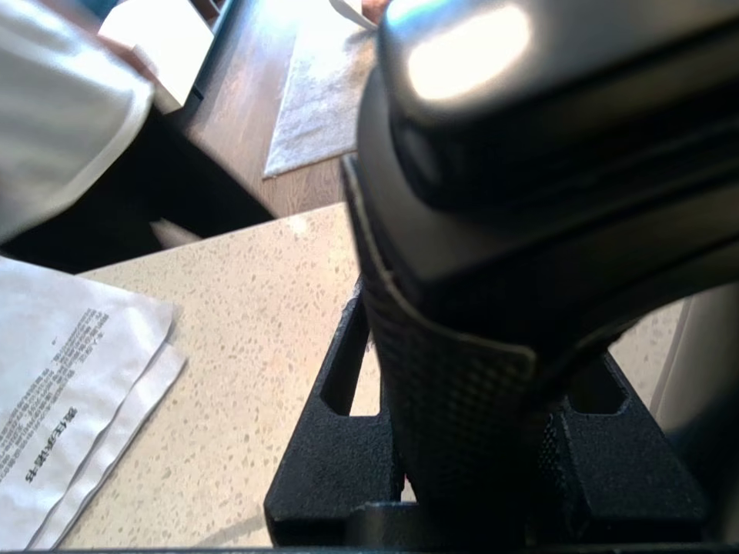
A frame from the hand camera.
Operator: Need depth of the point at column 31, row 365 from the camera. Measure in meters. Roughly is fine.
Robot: Roughly 0.40 m.
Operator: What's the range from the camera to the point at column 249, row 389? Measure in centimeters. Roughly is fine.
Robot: Roughly 29 cm.
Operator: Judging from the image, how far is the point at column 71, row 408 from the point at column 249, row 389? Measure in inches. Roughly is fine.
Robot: Roughly 6 in.
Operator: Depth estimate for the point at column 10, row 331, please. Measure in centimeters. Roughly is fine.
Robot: Roughly 44 cm.
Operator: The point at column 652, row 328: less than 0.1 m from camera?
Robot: No.
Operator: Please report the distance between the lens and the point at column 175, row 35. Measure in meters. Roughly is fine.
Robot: Roughly 2.57 m.
